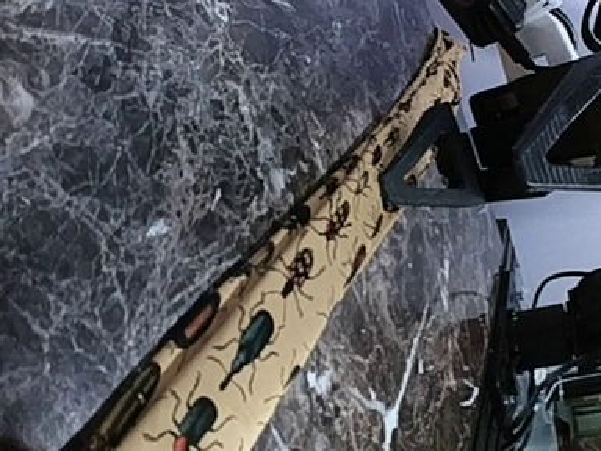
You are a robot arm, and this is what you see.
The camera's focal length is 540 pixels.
Kindly provide the distance between the spot at pixel x=360, y=439 and the spot at pixel x=490, y=13. Report lengths in cm. Reply in plain English.
Answer:
It's about 21.9 cm.
Kindly provide the distance between the spot at pixel x=542, y=96 and the spot at pixel x=492, y=323. Report lengths in cm. Reply in plain English.
Answer:
It's about 29.1 cm.
Kindly provide the distance between the spot at pixel x=307, y=418 and the spot at pixel x=80, y=370. Report lengths in cm. Reply in plain English.
Answer:
It's about 10.0 cm.
From where this photo was taken, how far away is the spot at pixel x=80, y=370, in cm? Reply in plain English.
Answer:
11.3 cm.
What depth would a depth sensor at the camera report for the spot at pixel x=360, y=439, in cm? Reply in plain English.
Answer:
Roughly 22.1 cm.
How far off is the spot at pixel x=542, y=96 from whoever took this picture, in cm? Reply in plain English.
Answer:
Close to 25.1 cm.
How far is the spot at pixel x=108, y=443 from where the picture was taken, in cm? Reply in plain English.
Answer:
The spot at pixel x=108, y=443 sits about 11.0 cm away.
